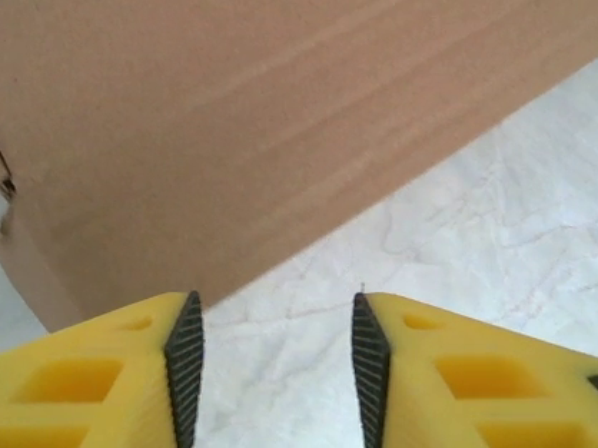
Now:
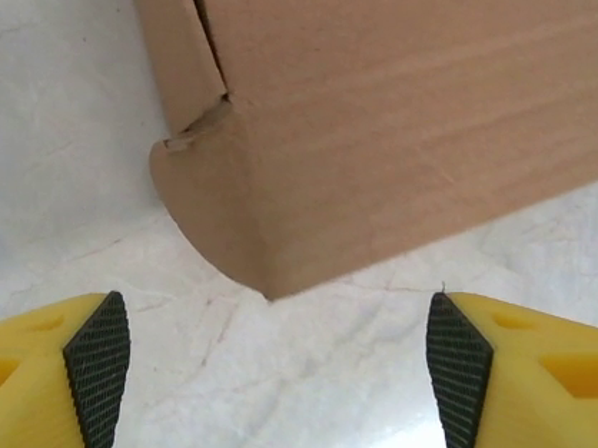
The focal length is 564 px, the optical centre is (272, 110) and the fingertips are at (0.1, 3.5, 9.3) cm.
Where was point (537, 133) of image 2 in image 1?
[364, 127]
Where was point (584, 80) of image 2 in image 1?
[408, 58]
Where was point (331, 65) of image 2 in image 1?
[114, 118]
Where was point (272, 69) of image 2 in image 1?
[53, 140]
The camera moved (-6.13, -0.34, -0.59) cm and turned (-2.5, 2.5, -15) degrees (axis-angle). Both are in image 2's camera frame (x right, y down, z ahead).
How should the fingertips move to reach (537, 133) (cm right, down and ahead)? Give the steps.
In image 1: (364, 127)
Lens distortion: small
Corrected for the turn = (364, 127) rotated by (2.5, -2.5, 15) degrees = (335, 123)
Shift in x = 335 - 537 = -202 px
Pixels from centre = 335 - 272 = 63 px
Depth = (focal length * move right - pixels from centre * move ahead) / shift = (564 * (-6.13) - 63 * (-0.59)) / (-202) = (-3457.32 - (-37.17)) / (-202) = -3420.15 / (-202) = 16.9 cm
Right of the camera = (x - centre x) * depth / focal length = (537 - 272) * 16.9 / 564 = 7.9 cm
Down from the camera = (y - centre y) * depth / focal length = (133 - 110) * 16.9 / 564 = 0.7 cm
From the fingertips = (right, down, depth) - fingertips = (7.9, 0.7, 16.9) - (0.1, 3.5, 9.3) = (7.8, -2.8, 7.6) cm
Would the fingertips close on that exact spot? no
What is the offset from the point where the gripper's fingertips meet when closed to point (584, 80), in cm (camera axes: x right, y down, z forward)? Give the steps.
In image 1: (408, 58)
Lens distortion: small
Corrected for the turn = (408, 58) rotated by (2.5, -2.5, 15) degrees = (395, 68)
Shift in x = 395 - 584 = -189 px
Pixels from centre = 395 - 272 = 123 px
Depth = (focal length * move right - pixels from centre * move ahead) / shift = (564 * (-6.13) - 123 * (-0.59)) / (-189) = (-3457.32 - (-72.57)) / (-189) = -3384.75 / (-189) = 17.9 cm
Right of the camera = (x - centre x) * depth / focal length = (584 - 272) * 17.9 / 564 = 9.9 cm
Down from the camera = (y - centre y) * depth / focal length = (80 - 110) * 17.9 / 564 = -1.0 cm
From the fingertips = (right, down, depth) - fingertips = (9.9, -1.0, 17.9) - (0.1, 3.5, 9.3) = (9.8, -4.5, 8.6) cm
Would the fingertips close on that exact spot? no
